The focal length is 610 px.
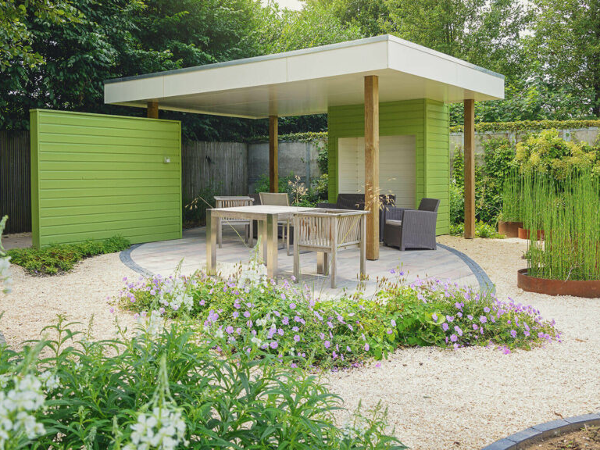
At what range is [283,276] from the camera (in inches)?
246

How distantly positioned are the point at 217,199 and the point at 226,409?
749 centimetres

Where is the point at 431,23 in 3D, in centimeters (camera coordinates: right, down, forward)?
(504, -771, 2364)

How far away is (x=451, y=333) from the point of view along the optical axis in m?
4.31

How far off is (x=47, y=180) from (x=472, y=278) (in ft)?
18.6

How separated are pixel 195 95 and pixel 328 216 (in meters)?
4.49

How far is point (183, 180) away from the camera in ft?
45.1

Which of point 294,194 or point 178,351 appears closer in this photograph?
point 178,351

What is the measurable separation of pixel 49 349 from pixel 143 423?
301 cm

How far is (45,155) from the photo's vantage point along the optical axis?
8.27m

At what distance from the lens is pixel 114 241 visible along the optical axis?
873 cm

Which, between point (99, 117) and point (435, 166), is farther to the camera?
point (435, 166)

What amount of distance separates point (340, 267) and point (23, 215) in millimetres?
7135

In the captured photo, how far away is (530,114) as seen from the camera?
563 inches

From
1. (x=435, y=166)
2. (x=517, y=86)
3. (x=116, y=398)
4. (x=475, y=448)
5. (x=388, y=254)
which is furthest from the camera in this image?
(x=517, y=86)

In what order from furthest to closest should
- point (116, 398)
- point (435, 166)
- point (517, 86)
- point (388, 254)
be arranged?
point (517, 86)
point (435, 166)
point (388, 254)
point (116, 398)

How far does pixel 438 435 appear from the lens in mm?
2789

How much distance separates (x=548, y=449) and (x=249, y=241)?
6.74 m

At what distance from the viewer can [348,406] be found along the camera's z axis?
10.2 ft

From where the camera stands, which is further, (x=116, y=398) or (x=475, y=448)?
(x=475, y=448)

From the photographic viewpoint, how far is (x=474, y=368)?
3.78m

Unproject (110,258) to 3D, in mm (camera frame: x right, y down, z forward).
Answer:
(-2436, 437, 7837)

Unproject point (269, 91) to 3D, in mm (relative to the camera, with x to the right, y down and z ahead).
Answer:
(-462, -2002, 9164)
